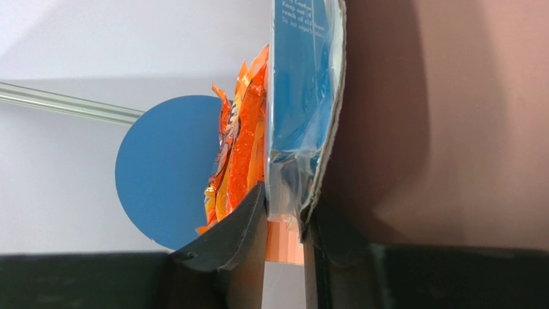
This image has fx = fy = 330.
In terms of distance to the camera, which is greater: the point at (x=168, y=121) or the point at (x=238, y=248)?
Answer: point at (x=168, y=121)
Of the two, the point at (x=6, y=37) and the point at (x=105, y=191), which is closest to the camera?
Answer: point at (x=6, y=37)
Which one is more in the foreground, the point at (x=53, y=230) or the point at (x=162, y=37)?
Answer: point at (x=162, y=37)
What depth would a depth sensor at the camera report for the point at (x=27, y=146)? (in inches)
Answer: 28.1
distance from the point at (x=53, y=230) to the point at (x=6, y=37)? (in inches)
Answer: 15.3
